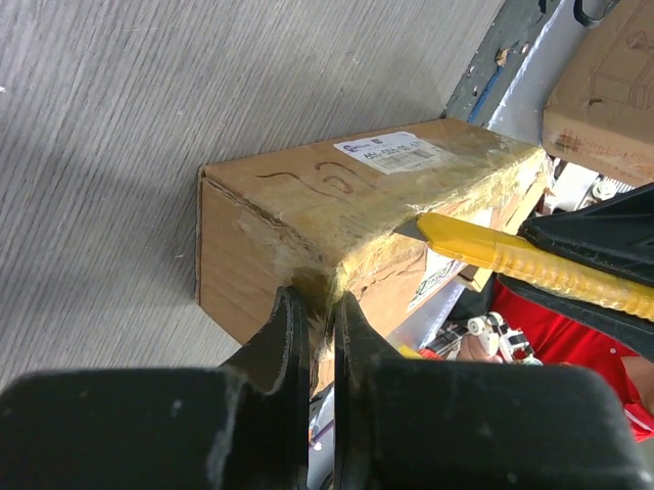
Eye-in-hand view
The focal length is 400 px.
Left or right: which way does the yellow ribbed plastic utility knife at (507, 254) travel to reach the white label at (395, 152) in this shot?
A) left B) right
A) left
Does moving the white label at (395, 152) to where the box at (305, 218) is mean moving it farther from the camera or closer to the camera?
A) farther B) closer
B) closer
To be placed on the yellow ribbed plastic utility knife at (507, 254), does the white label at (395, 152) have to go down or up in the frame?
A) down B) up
A) down
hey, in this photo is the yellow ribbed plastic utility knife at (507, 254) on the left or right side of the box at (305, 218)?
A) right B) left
A) right
